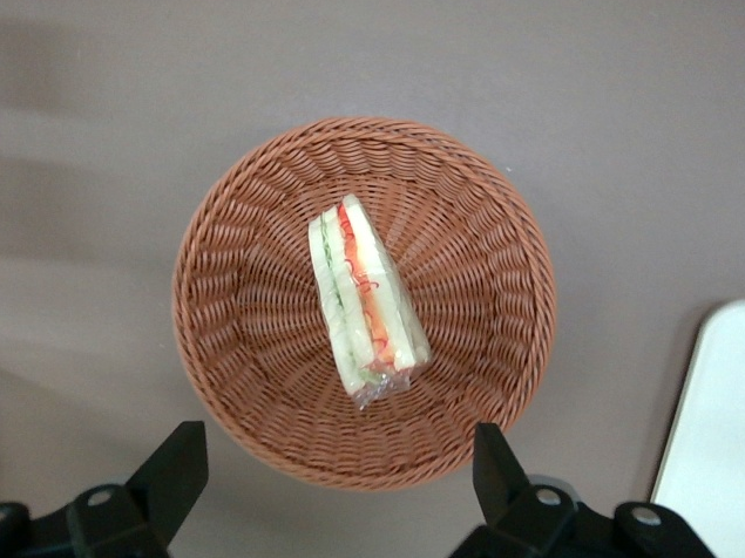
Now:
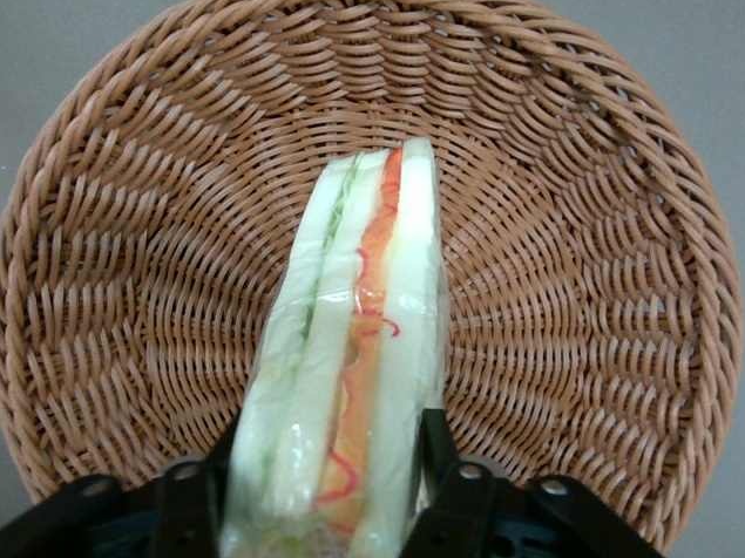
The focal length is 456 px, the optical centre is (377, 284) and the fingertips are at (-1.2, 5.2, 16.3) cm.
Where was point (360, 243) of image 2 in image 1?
[345, 256]
